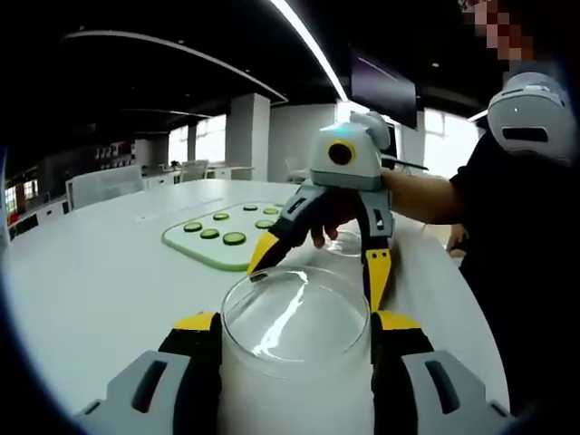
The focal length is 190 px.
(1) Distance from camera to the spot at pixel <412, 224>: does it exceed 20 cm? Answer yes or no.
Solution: yes
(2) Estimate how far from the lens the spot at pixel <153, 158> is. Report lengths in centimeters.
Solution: around 483.6 cm
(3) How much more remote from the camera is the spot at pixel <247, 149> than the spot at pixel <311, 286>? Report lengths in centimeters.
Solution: around 396.9 cm
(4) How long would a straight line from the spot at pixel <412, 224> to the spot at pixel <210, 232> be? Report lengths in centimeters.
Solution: around 41.3 cm
